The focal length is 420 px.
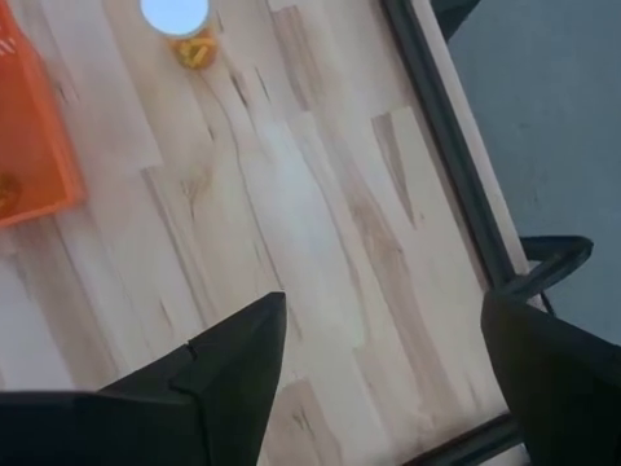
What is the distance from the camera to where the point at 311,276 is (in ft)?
1.20

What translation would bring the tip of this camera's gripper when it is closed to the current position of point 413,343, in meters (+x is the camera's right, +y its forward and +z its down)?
(0.073, 0.261, 0.080)

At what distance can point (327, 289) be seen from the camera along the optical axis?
366mm

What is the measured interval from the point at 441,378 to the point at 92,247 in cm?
31.9

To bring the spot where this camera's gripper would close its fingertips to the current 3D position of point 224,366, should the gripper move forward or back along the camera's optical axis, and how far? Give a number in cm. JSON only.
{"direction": "back", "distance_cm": 4.0}

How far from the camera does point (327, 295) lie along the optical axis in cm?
36.6

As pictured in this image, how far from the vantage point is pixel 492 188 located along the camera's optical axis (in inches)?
14.49

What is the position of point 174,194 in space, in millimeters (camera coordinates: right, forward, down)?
(-113, 361, -32)

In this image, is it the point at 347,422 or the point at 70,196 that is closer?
the point at 70,196

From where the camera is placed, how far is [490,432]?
35.7 centimetres

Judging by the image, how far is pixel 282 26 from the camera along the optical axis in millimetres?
370

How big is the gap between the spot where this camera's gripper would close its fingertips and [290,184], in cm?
26.9

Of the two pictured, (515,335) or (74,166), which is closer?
(515,335)

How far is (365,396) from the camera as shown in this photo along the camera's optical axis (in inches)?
14.38

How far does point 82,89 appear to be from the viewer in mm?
360

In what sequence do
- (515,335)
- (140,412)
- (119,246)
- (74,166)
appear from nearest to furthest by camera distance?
1. (140,412)
2. (515,335)
3. (74,166)
4. (119,246)

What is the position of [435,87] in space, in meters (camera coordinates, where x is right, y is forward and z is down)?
(0.111, 0.363, -0.128)

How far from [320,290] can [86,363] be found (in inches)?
7.81

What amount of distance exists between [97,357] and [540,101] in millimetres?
1346

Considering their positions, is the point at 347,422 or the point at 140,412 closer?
the point at 140,412

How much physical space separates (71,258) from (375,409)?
28.5cm

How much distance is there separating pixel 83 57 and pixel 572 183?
4.354 ft

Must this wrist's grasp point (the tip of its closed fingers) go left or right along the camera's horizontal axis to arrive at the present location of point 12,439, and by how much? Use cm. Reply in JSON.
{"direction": "left", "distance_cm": 4.5}

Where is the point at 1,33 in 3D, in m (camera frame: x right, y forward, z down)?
(-0.225, 0.327, -0.146)

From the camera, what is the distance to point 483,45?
1.23m

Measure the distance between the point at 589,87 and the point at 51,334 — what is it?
1509 mm

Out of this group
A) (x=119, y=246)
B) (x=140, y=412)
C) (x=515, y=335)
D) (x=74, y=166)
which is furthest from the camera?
(x=119, y=246)
